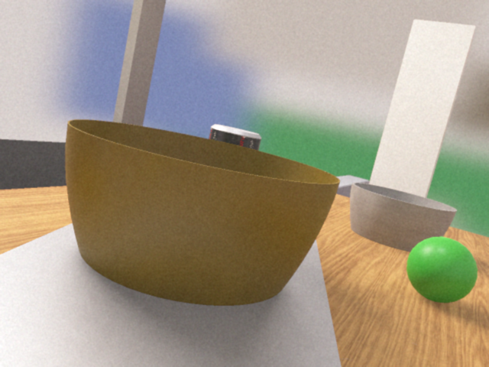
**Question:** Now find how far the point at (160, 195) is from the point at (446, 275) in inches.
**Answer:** ~11.5 in

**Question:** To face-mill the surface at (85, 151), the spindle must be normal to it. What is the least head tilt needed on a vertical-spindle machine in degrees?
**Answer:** ~87 deg

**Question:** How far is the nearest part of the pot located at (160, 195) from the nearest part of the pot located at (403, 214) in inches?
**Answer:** ~8.6 in

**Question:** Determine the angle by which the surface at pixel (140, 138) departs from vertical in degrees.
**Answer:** ~4 deg

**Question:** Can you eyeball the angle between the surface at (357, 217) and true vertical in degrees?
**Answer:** ~16 deg

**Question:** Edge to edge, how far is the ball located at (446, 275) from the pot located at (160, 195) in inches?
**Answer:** ~4.5 in

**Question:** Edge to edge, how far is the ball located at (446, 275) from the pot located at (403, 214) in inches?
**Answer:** ~5.9 in

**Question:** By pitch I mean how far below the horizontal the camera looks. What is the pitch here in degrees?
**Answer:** ~9 deg

